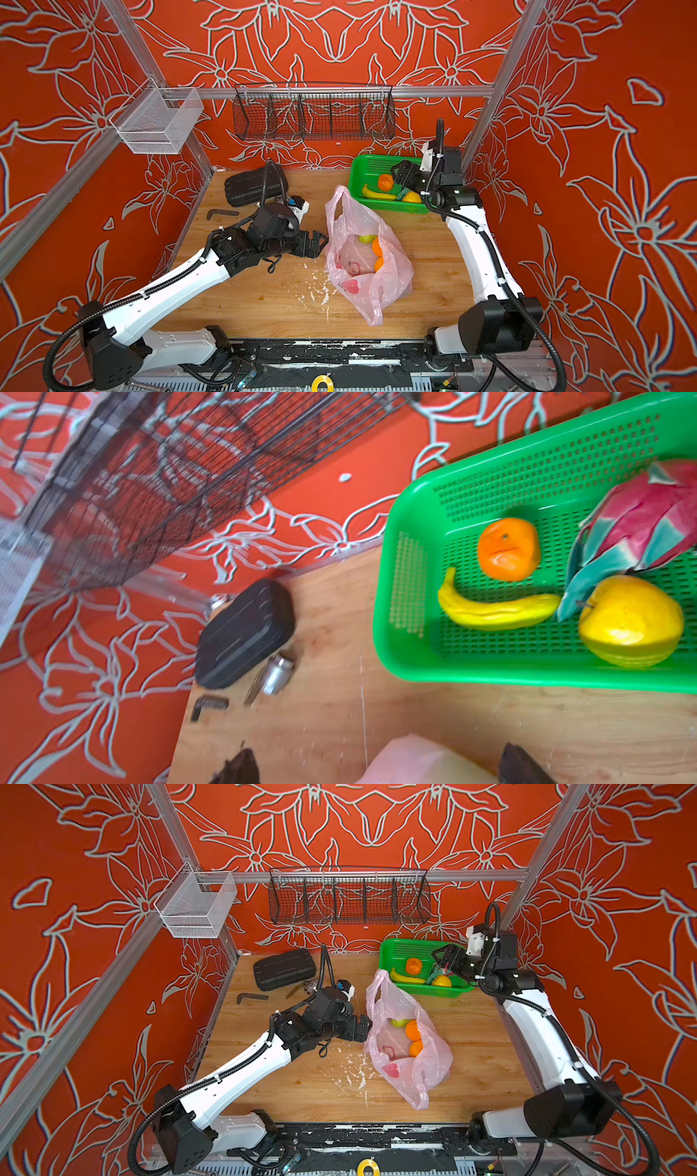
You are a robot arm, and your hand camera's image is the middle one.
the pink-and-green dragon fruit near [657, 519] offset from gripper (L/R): Right 9.5 inches
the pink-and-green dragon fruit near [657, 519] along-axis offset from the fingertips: 8.3 inches
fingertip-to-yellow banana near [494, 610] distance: 12.4 inches
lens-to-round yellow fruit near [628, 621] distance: 10.5 inches
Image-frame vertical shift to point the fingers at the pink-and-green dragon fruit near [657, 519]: Up
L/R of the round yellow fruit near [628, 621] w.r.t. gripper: Right
